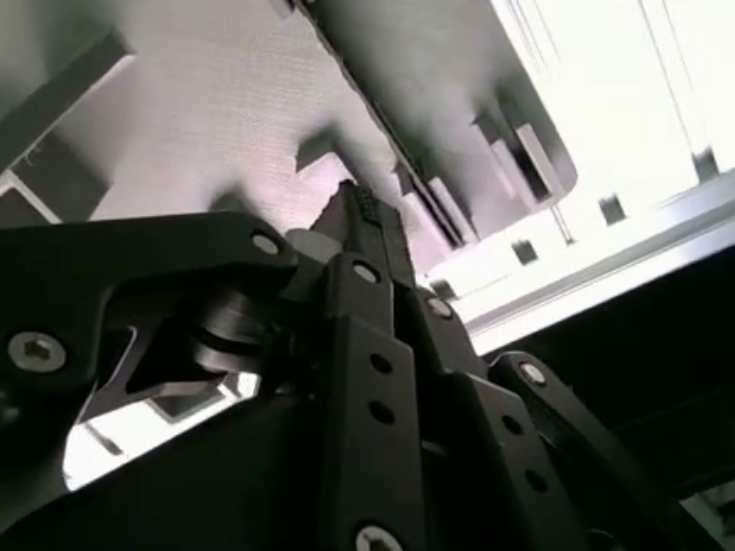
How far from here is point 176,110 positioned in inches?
9.74

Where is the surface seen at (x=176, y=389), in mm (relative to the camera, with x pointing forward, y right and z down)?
(113, -33, 20)

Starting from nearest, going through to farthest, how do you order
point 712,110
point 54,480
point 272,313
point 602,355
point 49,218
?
point 54,480, point 272,313, point 49,218, point 712,110, point 602,355

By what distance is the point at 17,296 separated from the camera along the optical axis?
7.8 centimetres

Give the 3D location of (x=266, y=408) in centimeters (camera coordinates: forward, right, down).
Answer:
(8.6, -1.3, 1.7)

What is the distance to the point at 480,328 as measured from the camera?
321 mm

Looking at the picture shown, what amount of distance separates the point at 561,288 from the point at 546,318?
0.054ft

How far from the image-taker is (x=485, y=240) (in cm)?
29.5

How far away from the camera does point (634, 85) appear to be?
260mm

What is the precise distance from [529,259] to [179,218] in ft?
0.719

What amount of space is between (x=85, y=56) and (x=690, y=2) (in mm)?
210

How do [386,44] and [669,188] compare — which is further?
[669,188]

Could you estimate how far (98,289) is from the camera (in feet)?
0.282

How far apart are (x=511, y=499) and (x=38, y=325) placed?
0.060 metres

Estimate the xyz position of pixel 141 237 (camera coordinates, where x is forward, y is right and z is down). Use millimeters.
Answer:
(100, -35, -6)

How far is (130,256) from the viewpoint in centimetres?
9.5

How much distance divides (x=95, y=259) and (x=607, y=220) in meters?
0.247

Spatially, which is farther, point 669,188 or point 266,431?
point 669,188

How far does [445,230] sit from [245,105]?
8.9 cm

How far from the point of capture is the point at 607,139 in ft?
0.890

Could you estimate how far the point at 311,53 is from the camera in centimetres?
24.0

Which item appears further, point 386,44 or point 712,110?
point 712,110

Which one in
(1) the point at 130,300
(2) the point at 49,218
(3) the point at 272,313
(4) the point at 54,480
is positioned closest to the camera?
(4) the point at 54,480
